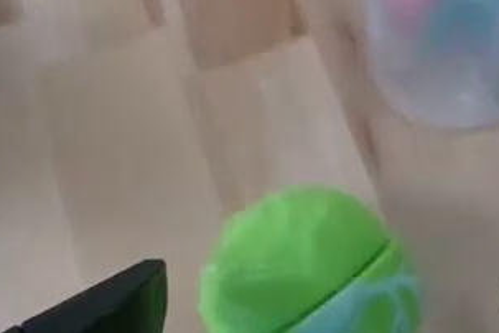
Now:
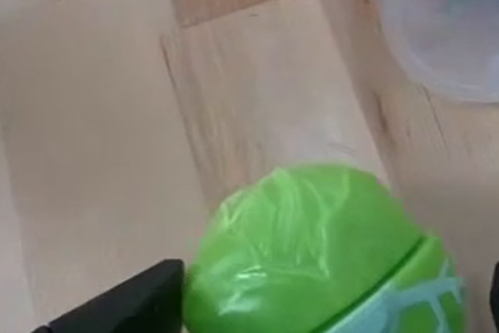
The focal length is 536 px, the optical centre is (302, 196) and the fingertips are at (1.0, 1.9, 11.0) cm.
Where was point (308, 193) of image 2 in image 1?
[295, 212]
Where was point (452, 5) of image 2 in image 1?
[424, 51]
